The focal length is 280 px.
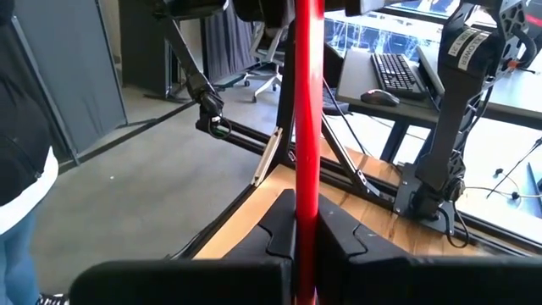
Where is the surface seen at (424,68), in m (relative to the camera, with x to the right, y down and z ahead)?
(0.674, -0.380, 1.233)

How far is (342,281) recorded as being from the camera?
0.062 metres

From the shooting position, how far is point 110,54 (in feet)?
6.531

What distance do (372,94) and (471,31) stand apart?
65.9 centimetres

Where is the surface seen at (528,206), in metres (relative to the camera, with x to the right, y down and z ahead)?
(1.723, 0.369, 1.848)

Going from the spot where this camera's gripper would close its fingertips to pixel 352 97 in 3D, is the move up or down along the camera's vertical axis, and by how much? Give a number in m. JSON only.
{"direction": "up", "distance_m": 0.227}

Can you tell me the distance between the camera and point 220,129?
0.811m

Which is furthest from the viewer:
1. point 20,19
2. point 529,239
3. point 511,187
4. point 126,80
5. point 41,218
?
point 126,80

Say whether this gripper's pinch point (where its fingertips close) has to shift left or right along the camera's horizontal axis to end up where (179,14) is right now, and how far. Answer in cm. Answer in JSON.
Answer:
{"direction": "left", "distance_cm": 6.9}

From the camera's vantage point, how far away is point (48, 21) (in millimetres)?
1521

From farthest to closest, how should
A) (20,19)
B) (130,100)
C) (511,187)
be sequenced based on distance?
(130,100) → (511,187) → (20,19)

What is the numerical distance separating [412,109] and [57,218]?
73.76 inches

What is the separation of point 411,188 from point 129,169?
182.3 cm

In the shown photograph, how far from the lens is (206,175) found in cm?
192.9

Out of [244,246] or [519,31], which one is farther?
[519,31]

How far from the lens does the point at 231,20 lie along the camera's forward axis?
9.989 ft

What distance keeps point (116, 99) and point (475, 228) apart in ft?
7.851

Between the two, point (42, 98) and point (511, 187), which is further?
point (511, 187)

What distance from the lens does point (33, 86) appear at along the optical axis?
5.000ft

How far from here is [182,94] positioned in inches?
115.36

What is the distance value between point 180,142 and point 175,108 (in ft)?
1.960

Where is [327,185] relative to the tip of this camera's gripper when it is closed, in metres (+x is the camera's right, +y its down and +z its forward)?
(0.118, 0.064, 0.578)

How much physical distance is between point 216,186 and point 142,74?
1746mm

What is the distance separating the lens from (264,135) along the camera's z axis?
31.25 inches

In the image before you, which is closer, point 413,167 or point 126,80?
point 413,167

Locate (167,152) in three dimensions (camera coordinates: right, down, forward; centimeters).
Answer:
(-83.6, -0.1, 210.5)

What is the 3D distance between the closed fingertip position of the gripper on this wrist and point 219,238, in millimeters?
464
